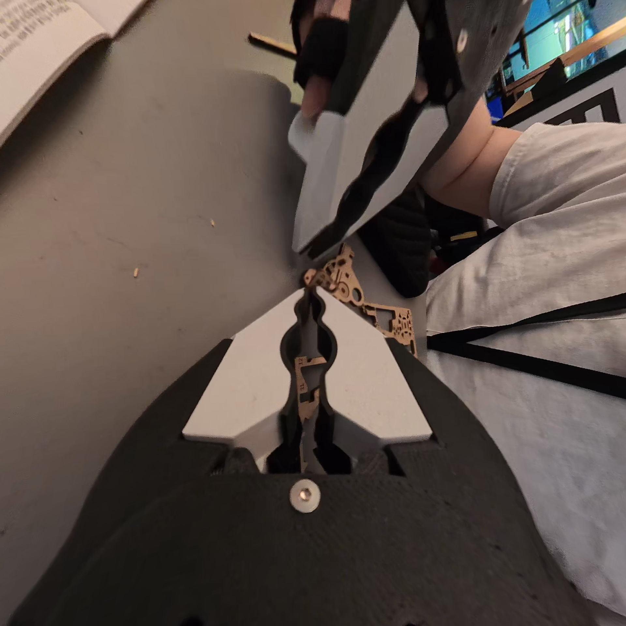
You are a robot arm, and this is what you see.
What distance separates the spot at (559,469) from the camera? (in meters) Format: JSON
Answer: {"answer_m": 0.215}
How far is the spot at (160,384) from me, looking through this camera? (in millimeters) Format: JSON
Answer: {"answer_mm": 97}
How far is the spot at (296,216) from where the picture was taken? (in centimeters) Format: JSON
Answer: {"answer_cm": 13.8}
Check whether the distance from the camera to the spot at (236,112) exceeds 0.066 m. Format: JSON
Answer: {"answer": true}
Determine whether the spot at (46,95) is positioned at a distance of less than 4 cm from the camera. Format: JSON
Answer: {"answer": false}
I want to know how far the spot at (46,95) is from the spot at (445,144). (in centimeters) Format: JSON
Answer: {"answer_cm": 17.7}
